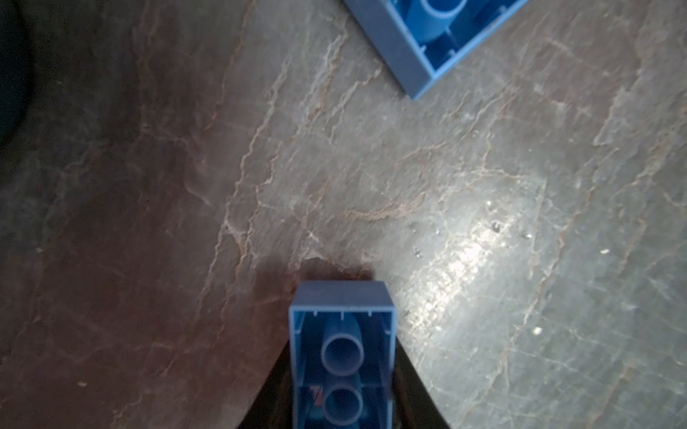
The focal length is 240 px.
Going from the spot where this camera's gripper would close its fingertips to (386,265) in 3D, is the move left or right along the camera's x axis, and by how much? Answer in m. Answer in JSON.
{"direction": "right", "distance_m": 0.019}

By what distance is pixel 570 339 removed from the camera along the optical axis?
0.10 metres

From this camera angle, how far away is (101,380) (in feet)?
0.33

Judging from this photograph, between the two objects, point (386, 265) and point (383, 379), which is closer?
point (383, 379)

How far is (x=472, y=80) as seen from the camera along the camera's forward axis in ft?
0.28

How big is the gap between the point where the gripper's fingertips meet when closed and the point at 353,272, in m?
0.03

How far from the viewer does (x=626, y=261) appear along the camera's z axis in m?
0.09

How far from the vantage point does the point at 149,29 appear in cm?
8.5

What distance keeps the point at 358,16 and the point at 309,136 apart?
3.9cm

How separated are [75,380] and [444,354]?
153mm

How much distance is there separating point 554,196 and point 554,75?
4.1cm

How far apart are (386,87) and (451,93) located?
0.02 meters

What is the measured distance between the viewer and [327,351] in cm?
7.4

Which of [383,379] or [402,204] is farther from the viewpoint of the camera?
[402,204]

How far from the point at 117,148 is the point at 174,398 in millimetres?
96

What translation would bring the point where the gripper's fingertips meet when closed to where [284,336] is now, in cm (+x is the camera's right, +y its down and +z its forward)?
(-2.2, -0.4, 0.4)

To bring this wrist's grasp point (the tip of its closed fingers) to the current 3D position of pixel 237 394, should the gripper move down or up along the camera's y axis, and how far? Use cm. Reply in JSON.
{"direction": "down", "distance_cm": 2.0}

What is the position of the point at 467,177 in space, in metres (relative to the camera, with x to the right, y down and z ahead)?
(0.047, -0.012, 0.090)

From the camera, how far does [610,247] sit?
0.09 m

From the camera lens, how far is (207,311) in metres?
0.10

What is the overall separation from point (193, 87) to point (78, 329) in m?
0.10

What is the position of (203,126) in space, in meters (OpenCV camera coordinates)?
(-0.050, -0.030, 0.088)

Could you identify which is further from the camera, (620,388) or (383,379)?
(620,388)

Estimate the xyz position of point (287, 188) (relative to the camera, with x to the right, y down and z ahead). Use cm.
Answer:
(-2.0, -0.9, 9.1)

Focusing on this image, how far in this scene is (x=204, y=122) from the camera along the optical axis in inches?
3.47
